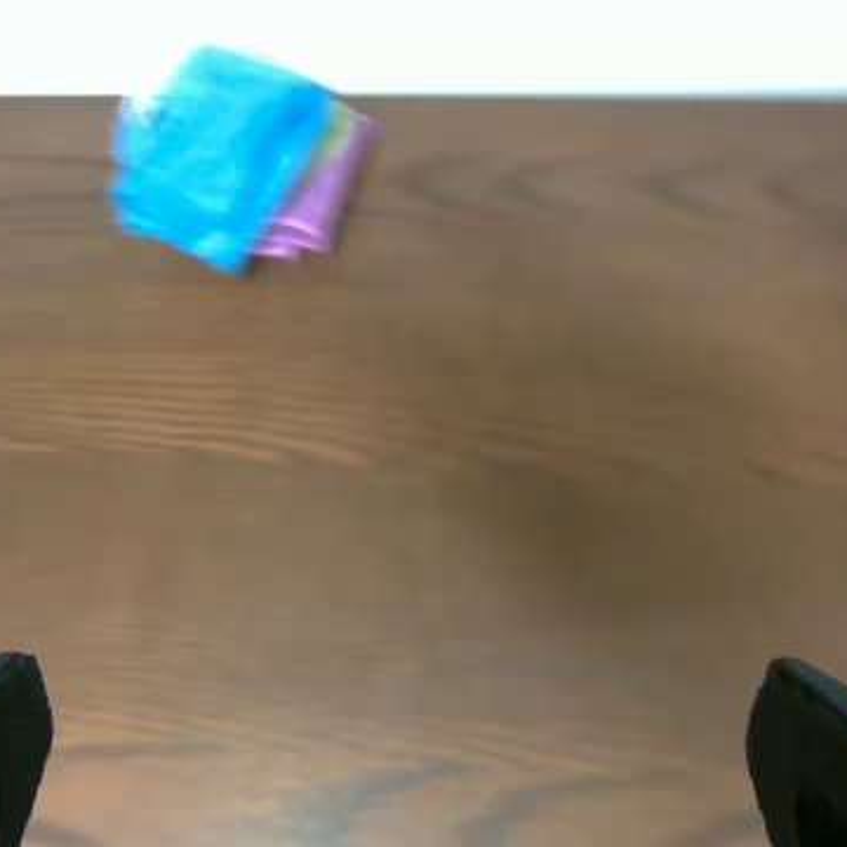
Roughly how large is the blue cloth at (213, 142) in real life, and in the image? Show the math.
Actual size ~ 14.7 cm
Edges: (172, 243), (249, 58)
Size in the image = sqrt((249 - 172)**2 + (243 - 58)**2) = 200 px
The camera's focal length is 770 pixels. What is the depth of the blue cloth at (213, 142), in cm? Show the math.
Depth = focal length * actual size / size in the image = 770 * 14.7 / 200 = 56.6 cm
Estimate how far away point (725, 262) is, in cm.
57.1
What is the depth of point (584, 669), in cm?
45.0
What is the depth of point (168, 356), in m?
0.566
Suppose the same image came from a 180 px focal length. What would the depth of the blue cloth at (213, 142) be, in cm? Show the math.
Depth = focal length * actual size / size in the image = 180 * 14.7 / 200 = 13.2 cm
